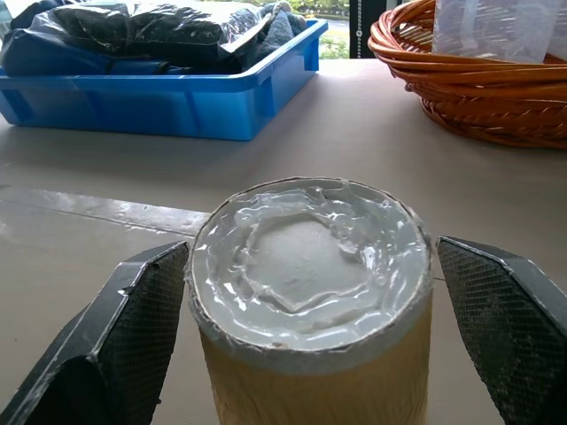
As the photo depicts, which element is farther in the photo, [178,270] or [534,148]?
[534,148]

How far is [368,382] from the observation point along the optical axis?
6.8 centimetres

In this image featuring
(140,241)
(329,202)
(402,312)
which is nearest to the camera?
(402,312)

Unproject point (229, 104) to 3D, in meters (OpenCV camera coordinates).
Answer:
(-0.039, -0.085, 0.273)

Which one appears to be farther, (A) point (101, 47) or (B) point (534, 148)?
(A) point (101, 47)

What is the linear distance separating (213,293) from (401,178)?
0.185m

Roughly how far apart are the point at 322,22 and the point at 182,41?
17.6 centimetres

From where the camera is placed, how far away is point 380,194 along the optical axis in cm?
8.6

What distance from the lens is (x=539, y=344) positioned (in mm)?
60

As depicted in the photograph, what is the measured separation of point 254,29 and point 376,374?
0.343 m

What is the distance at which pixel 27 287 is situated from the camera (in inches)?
7.50

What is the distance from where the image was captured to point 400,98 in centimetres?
33.3

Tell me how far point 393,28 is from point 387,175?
0.150 m

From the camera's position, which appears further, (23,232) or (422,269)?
(23,232)

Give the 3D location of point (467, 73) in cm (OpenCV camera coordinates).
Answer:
(11.4, -8.5, 21.0)

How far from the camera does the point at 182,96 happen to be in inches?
10.80

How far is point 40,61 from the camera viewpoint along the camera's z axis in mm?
331

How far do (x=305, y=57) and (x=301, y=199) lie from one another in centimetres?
32.7

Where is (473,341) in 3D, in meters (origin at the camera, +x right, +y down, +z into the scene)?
(0.045, 0.030, 0.081)

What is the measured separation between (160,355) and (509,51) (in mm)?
265

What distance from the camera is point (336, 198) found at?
0.089 m

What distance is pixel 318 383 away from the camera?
0.064 metres

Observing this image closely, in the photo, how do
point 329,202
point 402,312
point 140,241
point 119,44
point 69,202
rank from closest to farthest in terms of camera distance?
point 402,312
point 329,202
point 140,241
point 69,202
point 119,44
